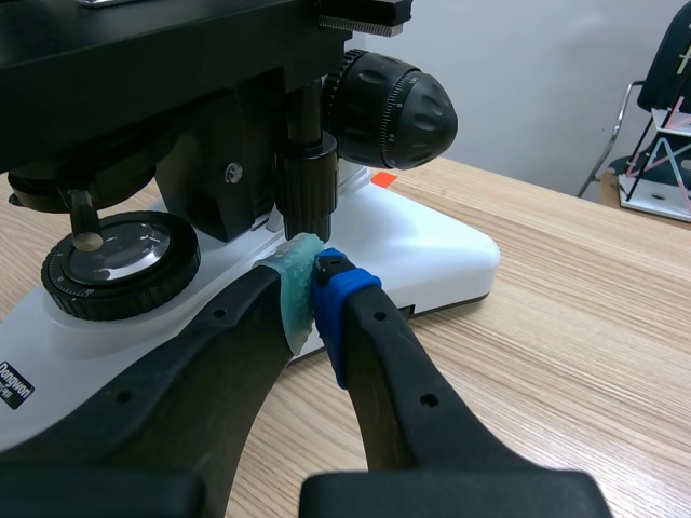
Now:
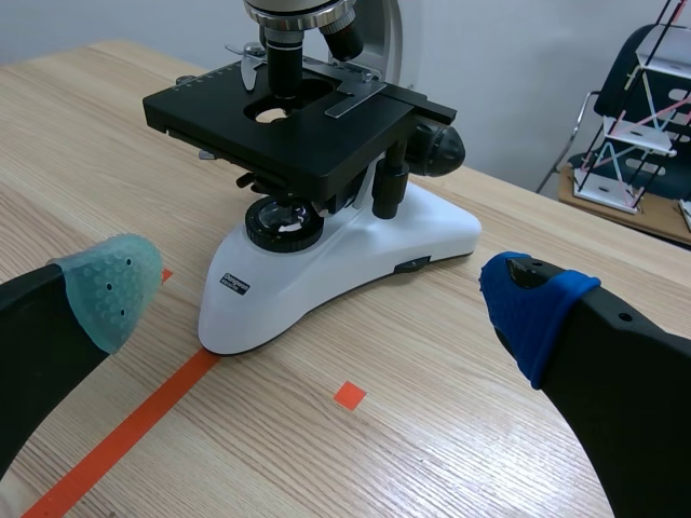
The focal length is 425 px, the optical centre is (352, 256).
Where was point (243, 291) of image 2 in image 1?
[19, 401]
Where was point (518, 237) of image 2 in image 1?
[561, 265]
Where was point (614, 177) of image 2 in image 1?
[672, 181]
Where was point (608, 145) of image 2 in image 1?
[662, 141]
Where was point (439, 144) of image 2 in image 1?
[405, 102]
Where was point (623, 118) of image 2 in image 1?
[680, 107]
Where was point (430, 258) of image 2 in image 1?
[414, 308]
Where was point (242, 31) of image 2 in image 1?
hidden
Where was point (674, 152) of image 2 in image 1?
out of view
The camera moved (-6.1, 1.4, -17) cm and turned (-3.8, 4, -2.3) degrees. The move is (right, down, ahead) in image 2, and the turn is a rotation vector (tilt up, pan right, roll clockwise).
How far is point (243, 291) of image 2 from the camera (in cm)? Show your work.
Match in image 1: (19, 401)
Lens distortion: small
Corrected for the turn = (19, 401) rotated by (3.8, -4, 2.3) degrees = (-30, 363)
Parallax in x = -30 - 243 = -273 px
Pixels from centre = -30 - 352 = -382 px
Depth = (focal length * move right - pixels from centre * move ahead) / parallax = (425 * (-6.1) - (-382) * (-17)) / (-273) = (-2592.5 - 6494) / (-273) = -9086.5 / (-273) = 33.3 cm
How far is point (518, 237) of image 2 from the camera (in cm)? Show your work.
Match in image 1: (561, 265)
Lens distortion: small
Corrected for the turn = (561, 265) rotated by (3.8, -4, 2.3) degrees = (525, 244)
Parallax in x = 525 - 518 = 7 px, too small to triangulate
Estimated depth ~ 50.2 cm
